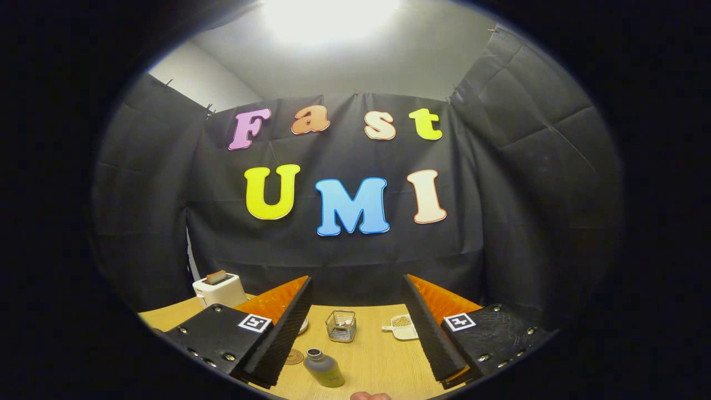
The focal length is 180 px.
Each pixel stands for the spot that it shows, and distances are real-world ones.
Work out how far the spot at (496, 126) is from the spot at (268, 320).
Around 959 mm.
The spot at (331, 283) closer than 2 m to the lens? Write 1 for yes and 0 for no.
1
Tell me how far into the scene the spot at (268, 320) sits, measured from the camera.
Around 68 mm.
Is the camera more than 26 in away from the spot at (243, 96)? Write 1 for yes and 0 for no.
1
